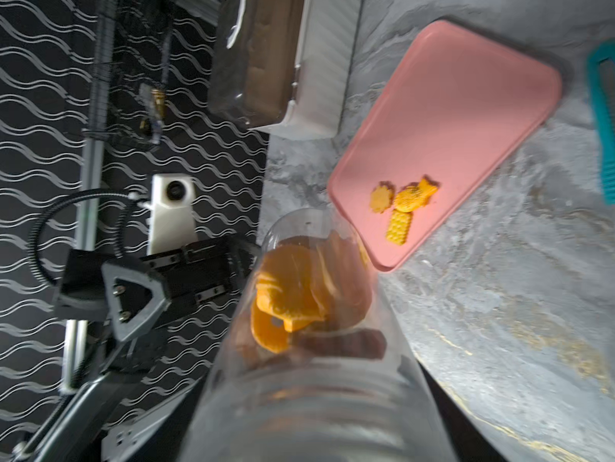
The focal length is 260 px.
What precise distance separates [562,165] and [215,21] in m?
0.819

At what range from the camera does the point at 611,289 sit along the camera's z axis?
22.1cm

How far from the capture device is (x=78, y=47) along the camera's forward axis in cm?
53.6

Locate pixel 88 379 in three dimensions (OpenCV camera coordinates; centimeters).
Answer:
(-26.5, 16.8, 32.6)

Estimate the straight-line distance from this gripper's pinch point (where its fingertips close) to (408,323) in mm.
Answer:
322

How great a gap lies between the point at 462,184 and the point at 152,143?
0.551 meters

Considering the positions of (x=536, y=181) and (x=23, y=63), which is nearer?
(x=536, y=181)

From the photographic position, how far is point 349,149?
475mm

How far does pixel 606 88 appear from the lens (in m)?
0.228

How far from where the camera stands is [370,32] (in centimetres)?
46.7

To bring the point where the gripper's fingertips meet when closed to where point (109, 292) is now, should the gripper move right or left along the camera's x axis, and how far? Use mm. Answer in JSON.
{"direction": "left", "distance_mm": 174}

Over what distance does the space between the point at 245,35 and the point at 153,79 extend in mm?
349

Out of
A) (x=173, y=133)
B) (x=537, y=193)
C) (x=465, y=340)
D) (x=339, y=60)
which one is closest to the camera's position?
(x=537, y=193)

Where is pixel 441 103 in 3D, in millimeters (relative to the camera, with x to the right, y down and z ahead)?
(190, -167, 352)

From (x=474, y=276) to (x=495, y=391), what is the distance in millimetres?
120

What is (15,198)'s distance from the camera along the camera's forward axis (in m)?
0.514

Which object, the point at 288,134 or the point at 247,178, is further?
the point at 247,178

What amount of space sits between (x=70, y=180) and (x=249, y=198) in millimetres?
405

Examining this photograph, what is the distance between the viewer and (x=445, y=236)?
34.0 centimetres

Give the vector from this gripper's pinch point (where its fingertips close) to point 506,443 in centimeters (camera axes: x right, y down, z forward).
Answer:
(4.5, 0.0, -3.4)

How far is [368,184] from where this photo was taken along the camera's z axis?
444mm

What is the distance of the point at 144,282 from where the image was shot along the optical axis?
0.218 meters

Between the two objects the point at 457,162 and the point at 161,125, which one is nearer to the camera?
the point at 457,162

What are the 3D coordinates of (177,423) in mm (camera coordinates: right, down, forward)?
(-35, 49, 73)

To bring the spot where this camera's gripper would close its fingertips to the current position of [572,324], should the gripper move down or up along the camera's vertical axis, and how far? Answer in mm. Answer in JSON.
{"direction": "down", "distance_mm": 35}

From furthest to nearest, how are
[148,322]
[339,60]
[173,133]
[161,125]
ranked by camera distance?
1. [173,133]
2. [161,125]
3. [339,60]
4. [148,322]

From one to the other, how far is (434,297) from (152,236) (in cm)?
35.2
